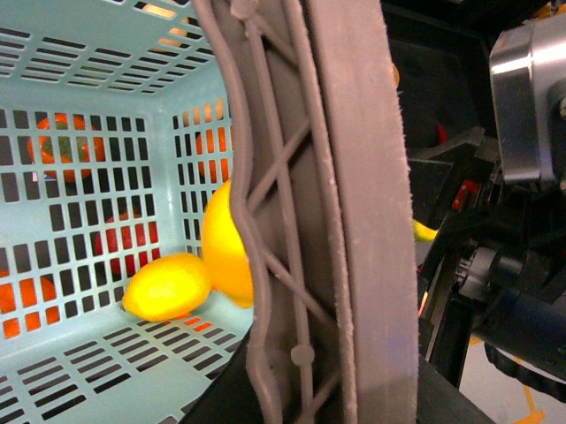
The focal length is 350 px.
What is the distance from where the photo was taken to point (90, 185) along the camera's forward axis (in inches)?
11.99

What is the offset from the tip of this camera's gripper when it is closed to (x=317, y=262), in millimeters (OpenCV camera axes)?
(-2, -12, -31)

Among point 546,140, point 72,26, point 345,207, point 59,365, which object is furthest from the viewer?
point 59,365

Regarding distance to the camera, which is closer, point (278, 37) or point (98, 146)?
point (278, 37)

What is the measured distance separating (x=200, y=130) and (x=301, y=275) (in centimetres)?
26.5

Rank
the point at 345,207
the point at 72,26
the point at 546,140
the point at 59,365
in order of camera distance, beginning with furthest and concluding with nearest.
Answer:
the point at 59,365 > the point at 72,26 > the point at 546,140 > the point at 345,207

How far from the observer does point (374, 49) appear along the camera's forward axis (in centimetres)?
6.4

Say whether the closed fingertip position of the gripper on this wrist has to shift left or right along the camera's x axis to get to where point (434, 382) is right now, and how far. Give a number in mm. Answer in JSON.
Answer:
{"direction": "right", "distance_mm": 22}

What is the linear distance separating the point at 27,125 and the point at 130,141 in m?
0.079

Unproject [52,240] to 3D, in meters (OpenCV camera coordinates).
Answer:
(-0.182, 0.020, 0.277)

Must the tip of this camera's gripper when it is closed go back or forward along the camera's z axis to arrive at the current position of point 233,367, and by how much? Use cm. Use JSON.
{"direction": "back", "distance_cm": 2.8}

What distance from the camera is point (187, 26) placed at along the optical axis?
20.2 cm

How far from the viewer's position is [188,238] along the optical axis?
0.335 meters

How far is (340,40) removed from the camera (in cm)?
6.2

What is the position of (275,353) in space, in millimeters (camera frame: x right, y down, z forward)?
(-1, 27, 70)

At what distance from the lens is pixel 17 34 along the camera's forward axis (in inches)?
7.45

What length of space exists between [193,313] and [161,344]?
0.150 ft

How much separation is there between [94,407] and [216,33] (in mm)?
247

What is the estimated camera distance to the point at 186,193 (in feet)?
1.108

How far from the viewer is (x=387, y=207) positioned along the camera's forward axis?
0.066 m

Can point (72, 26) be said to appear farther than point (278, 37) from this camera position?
Yes

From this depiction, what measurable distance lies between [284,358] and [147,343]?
0.252m

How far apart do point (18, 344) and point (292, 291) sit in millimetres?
304

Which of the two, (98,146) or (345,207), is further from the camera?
(98,146)

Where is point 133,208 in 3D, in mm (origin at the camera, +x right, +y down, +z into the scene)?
(-141, -7, 331)

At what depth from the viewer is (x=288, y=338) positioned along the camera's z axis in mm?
71

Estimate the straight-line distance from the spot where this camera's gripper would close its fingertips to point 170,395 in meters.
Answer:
0.189
